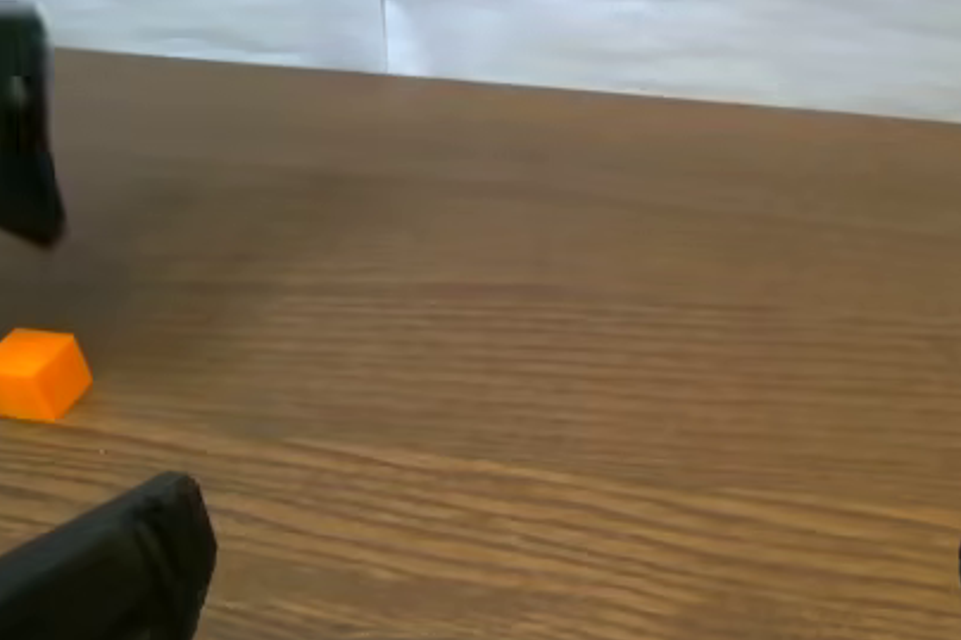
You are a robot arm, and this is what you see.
**Question:** Lateral offset, tool tip to the orange cube?
**Answer:** Left by 8.8 inches.

**Question:** Compute the distance along the gripper's forward axis from the finger tips to the orange cube.
**Answer:** Approximately 6.9 inches.

